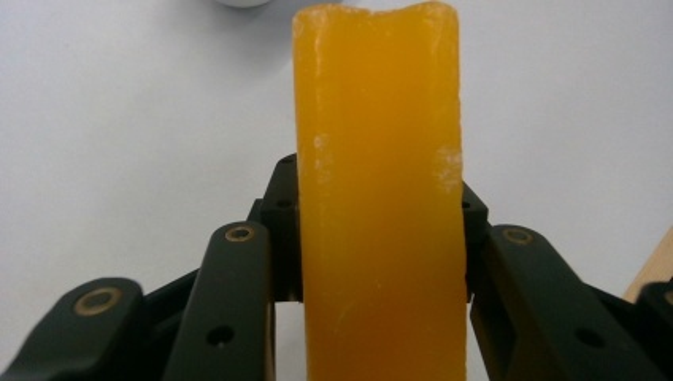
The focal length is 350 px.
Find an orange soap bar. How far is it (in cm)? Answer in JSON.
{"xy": [380, 156], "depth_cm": 7.2}
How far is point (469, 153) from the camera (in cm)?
21.1
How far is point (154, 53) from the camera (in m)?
0.21
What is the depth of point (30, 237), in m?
0.19
